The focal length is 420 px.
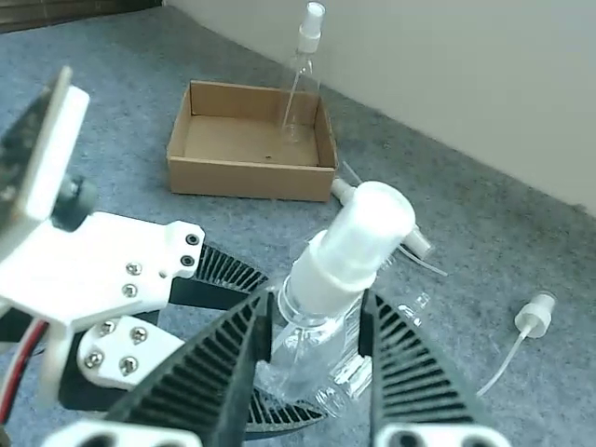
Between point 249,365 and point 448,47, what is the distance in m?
0.467

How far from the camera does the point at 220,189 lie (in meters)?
0.395

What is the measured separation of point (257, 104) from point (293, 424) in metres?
0.396

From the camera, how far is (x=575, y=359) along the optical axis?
0.326 m

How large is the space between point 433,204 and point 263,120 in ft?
0.730

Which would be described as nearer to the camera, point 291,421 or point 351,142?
point 291,421

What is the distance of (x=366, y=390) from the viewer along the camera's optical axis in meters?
0.285

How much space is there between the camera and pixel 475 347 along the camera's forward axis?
0.321m

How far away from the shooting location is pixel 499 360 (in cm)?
31.6

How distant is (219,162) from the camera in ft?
1.226

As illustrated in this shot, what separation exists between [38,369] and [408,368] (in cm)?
26.1

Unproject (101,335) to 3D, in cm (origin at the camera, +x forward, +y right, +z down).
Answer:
(13.1, -6.5, 3.5)

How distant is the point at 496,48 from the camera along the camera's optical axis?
441mm

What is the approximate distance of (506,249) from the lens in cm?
40.6

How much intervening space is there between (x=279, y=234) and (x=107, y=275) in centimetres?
24.6

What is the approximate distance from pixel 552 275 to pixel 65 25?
71.8 cm

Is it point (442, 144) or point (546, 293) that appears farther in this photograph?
point (442, 144)

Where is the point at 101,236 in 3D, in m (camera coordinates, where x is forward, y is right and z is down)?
(0.144, -0.071, 0.004)

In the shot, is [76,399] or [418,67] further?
[418,67]

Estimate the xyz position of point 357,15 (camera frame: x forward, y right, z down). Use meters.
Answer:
(0.520, 0.059, -0.257)

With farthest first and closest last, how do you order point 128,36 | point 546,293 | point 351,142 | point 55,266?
point 128,36, point 351,142, point 546,293, point 55,266

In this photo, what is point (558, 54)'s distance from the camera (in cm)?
41.0

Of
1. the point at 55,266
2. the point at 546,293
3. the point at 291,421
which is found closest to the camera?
the point at 55,266
